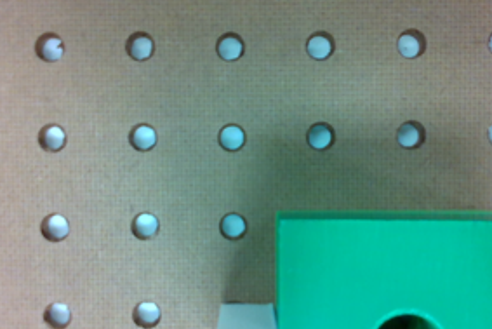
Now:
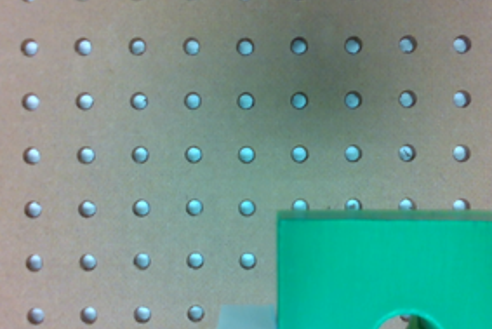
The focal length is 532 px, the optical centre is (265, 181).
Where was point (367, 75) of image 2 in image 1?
[435, 2]
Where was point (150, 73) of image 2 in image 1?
[68, 0]
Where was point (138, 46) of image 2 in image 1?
out of view
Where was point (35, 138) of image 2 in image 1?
out of view
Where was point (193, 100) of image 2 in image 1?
[142, 45]
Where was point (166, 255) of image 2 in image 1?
[97, 305]
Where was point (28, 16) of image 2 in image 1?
out of view
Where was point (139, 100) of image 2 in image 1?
[52, 46]
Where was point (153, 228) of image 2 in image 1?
[76, 262]
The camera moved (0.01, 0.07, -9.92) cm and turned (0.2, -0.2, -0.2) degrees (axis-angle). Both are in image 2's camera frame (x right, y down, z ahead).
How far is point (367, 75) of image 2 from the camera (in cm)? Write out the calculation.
In image 1: (435, 2)
Lens distortion: small
Corrected for the turn = (435, 2) rotated by (-0.2, 0.2, 0.2) degrees = (437, 4)
Disparity in y = 4 - 75 = -71 px
Pixels from centre = 4 - 181 = -177 px
Depth = (focal length * move down - pixels from centre * move ahead) / disparity = (532 * 0.07 - (-177) * (-9.92)) / (-71) = (37.24 - 1755.84) / (-71) = -1718.6 / (-71) = 24.2 cm
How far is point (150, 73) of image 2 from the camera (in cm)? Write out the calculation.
In image 1: (68, 0)
Lens distortion: small
Corrected for the turn = (68, 0) rotated by (-0.2, 0.2, 0.2) degrees = (71, 2)
Disparity in x = 71 - 150 = -79 px
Pixels from centre = 71 - 265 = -194 px
Depth = (focal length * move right - pixels from centre * move ahead) / disparity = (532 * 0.01 - (-194) * (-9.92)) / (-79) = (5.32 - 1924.48) / (-79) = -1919.16 / (-79) = 24.3 cm
